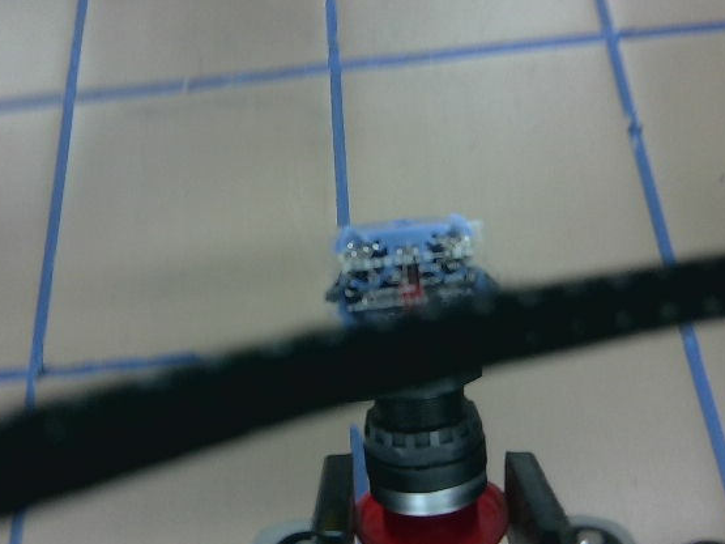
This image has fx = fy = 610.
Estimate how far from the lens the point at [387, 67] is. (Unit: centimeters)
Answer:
Close to 52.9 cm.
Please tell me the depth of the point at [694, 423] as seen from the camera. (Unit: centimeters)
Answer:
Approximately 39.8 cm.
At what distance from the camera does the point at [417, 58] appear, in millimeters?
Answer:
529 mm from the camera.
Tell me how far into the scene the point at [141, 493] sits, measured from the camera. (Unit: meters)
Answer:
0.418 m from the camera.
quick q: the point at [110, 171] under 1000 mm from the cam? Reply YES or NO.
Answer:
YES.
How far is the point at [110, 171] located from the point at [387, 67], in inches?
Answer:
About 9.9 in.
